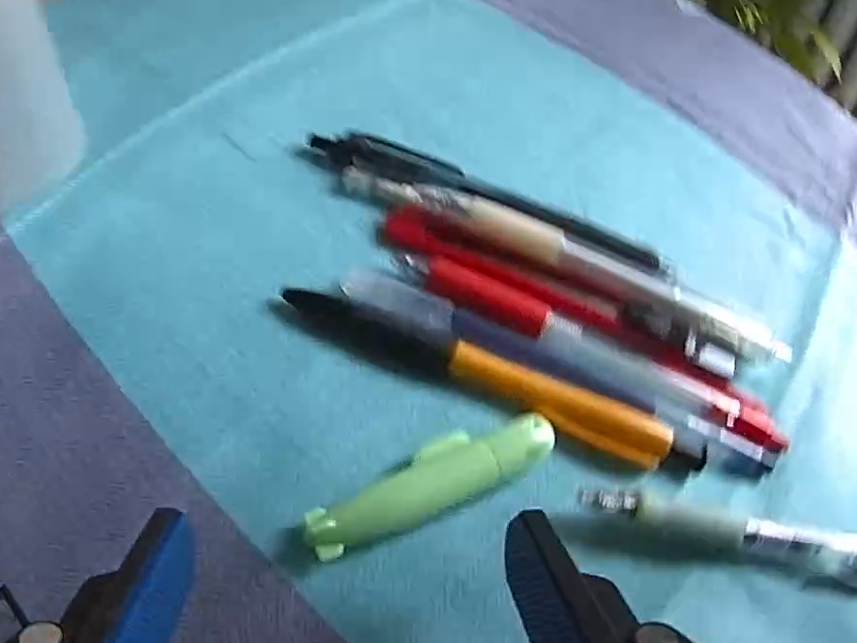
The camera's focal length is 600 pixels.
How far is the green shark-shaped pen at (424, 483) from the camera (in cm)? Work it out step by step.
Real size ≈ 6.8 cm
Endpoints: (307, 542), (549, 422)
Apparent size = √((549 - 307)² + (542 - 422)²) = 270 px
Depth = focal length × real size / apparent size = 600 × 6.8 / 270 = 15.1 cm
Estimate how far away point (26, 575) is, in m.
0.134
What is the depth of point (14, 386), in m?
0.160
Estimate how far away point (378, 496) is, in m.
0.140
